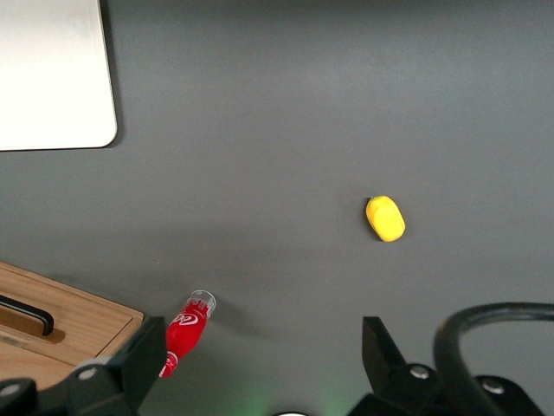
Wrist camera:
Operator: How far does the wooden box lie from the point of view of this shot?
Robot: around 55.9 cm
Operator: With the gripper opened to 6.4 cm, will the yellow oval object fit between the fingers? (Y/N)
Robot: Y
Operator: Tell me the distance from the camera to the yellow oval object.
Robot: around 53.9 cm
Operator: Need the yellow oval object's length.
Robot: around 7.7 cm
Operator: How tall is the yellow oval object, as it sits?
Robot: around 4.3 cm
